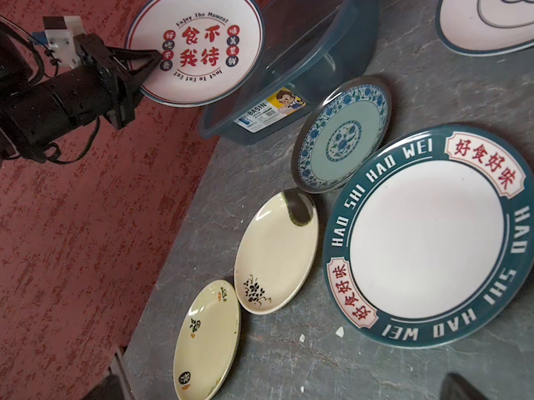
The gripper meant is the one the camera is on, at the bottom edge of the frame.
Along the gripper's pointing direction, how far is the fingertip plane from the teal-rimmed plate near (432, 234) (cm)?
17

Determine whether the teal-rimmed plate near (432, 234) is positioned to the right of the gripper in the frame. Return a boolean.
True

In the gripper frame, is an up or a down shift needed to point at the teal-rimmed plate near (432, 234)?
down

